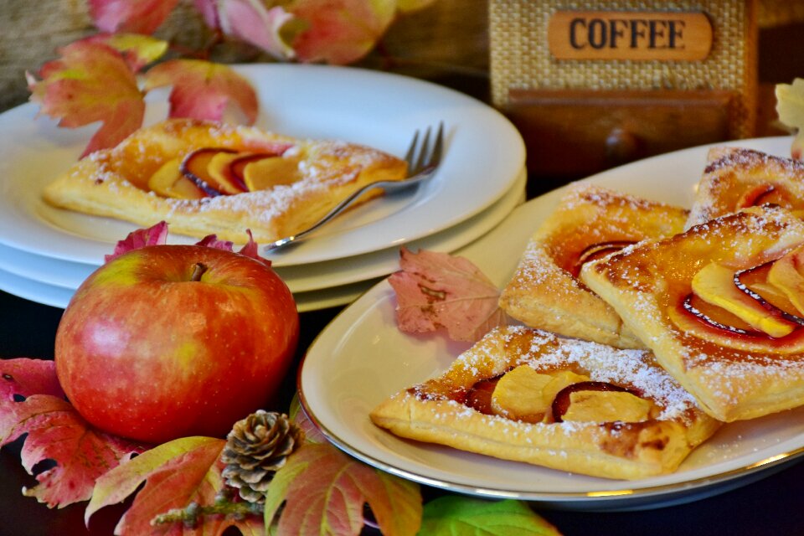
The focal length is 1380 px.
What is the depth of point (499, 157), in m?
0.559
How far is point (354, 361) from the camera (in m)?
0.431
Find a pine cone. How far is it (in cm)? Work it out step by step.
Pixel: (258, 451)
Edge pixels: (237, 487), (280, 414)
Span in the image = √((280 - 237)² + (487 - 414)²) = 85 px
Physical span ≈ 2.4 cm
Distance = focal length · physical span / span in the image = 1380 · 2.4 / 85 = 39.0 cm
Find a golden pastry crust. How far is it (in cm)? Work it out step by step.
Pixel: (221, 212)
Edge pixels: (45, 189), (404, 174)
Span in the image = √((404 - 45)² + (189 - 174)²) = 359 px
Physical span ≈ 14.7 cm
Distance = focal length · physical span / span in the image = 1380 · 14.7 / 359 = 56.5 cm
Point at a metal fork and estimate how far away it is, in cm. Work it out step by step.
Pixel: (415, 176)
Edge pixels: (266, 249), (442, 144)
Span in the image = √((442 - 266)² + (249 - 144)²) = 205 px
Physical span ≈ 8.7 cm
Distance = focal length · physical span / span in the image = 1380 · 8.7 / 205 = 58.6 cm
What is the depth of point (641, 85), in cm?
59.5
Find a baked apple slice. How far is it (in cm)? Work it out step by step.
Pixel: (739, 301)
Edge pixels: (696, 273), (790, 332)
Span in the image = √((790 - 696)² + (332 - 273)²) = 111 px
Physical span ≈ 3.3 cm
Distance = focal length · physical span / span in the image = 1380 · 3.3 / 111 = 41.0 cm
